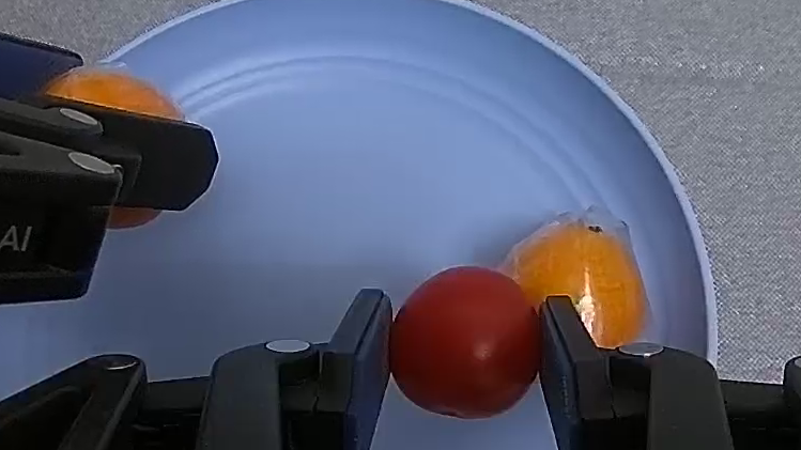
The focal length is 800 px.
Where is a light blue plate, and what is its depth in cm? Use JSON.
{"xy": [399, 135], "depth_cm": 23.4}
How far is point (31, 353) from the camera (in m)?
0.19
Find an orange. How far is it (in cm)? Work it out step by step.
Position in the image: (571, 260)
Edges: (528, 238), (646, 312)
Size in the image = √((646 − 528)² + (312 − 238)²) = 139 px
Physical size ≈ 3.3 cm
Depth = focal length × physical size / size in the image = 800 × 3.3 / 139 = 19.0 cm
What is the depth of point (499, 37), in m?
0.23
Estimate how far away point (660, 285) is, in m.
0.20
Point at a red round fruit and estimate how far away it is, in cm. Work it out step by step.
Position in the image: (464, 342)
Edges: (465, 266), (465, 417)
Size in the image = 417 − 266 = 151 px
Physical size ≈ 2.7 cm
Depth = focal length × physical size / size in the image = 800 × 2.7 / 151 = 14.3 cm
